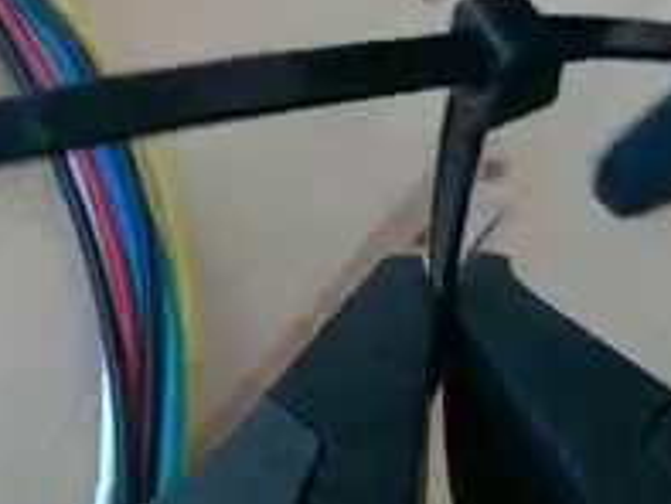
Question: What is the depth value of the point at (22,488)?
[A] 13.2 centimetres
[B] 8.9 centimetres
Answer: [A]

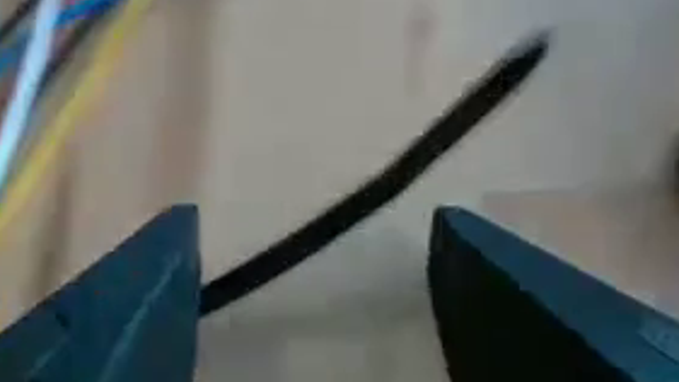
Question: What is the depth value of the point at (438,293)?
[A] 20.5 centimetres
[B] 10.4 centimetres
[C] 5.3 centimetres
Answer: [B]

